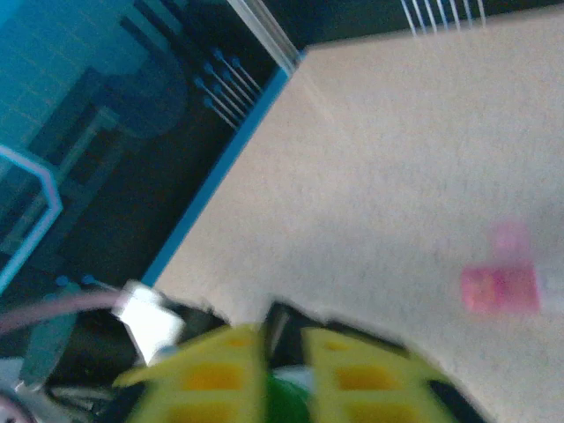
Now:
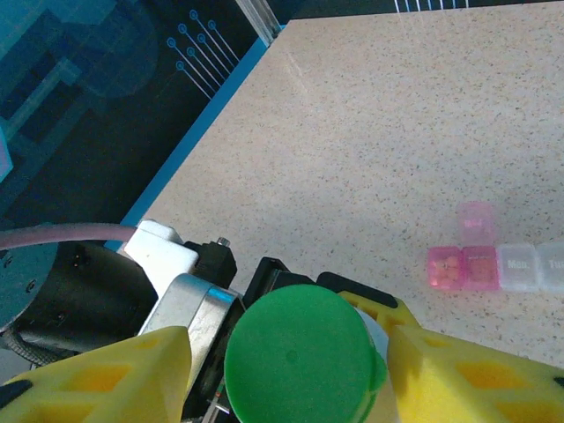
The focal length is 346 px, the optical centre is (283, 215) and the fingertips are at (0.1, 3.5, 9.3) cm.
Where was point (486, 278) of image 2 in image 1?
[525, 299]
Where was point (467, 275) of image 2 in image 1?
[505, 295]
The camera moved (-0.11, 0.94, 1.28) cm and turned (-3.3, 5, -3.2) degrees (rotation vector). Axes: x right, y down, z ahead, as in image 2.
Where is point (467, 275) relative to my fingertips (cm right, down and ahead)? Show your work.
Match in image 1: (505, 295)
Lens distortion: small
With the camera's turn undone = (505, 295) rotated by (3.3, -5, 3.2) degrees = (458, 282)
Disparity in x = 458 - 467 = -9 px, too small to triangulate
Estimated depth ≈ 30.6 cm
Right of the camera ≈ 16.5 cm
Down from the camera ≈ 5.4 cm
Offset = (right, down, depth) - fingertips = (16.5, 5.4, 30.6) - (0.1, 3.5, 9.3) = (16.4, 1.9, 21.3) cm
Would the fingertips close on that exact spot? no
